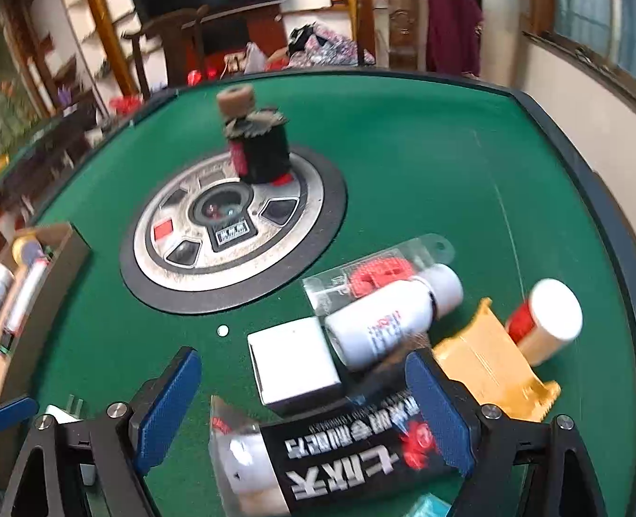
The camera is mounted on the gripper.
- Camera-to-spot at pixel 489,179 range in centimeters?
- 25.1 centimetres
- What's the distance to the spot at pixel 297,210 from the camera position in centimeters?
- 24.1 centimetres
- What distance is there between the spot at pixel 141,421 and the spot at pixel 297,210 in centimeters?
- 20.2 centimetres
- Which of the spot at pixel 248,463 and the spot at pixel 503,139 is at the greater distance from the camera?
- The spot at pixel 503,139
